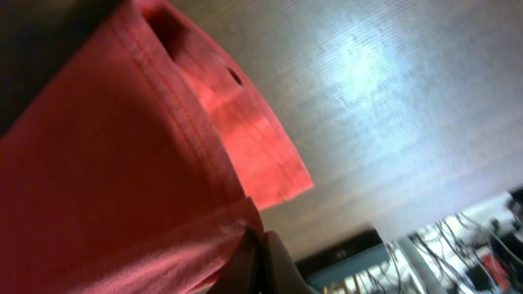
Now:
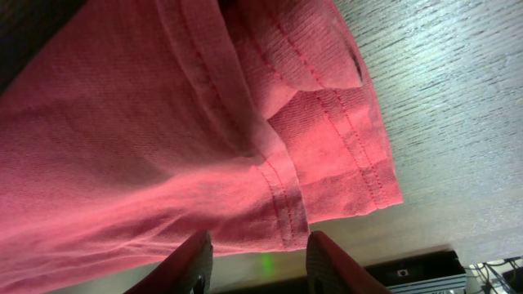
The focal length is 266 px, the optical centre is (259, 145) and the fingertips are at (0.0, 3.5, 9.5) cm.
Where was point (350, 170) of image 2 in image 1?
[272, 166]
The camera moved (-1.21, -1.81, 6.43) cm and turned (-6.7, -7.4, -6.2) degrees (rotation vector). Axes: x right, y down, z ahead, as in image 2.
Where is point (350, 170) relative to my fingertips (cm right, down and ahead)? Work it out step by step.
Same point in image 1: (272, 166)
Lens distortion: small
Corrected for the turn = (272, 166) rotated by (6.7, 7.4, 6.2) degrees = (306, 138)
Shift in x = 306 - 350 = -44 px
Pixels from centre = 306 - 259 = 47 px
Depth = (focal length × move right - pixels from centre × move ahead) / shift = (266 × (-1.21) - 47 × 6.43) / (-44) = (-321.86 - 302.21) / (-44) = -624.07 / (-44) = 14.2 cm
Right of the camera = (x - centre x) × depth / focal length = (350 - 259) × 14.2 / 266 = 4.9 cm
Down from the camera = (y - centre y) × depth / focal length = (170 - 145) × 14.2 / 266 = 1.3 cm
Offset = (right, down, depth) - fingertips = (4.9, 1.3, 14.2) - (0.0, 3.5, 9.5) = (4.9, -2.2, 4.7) cm
Between the fingers? no
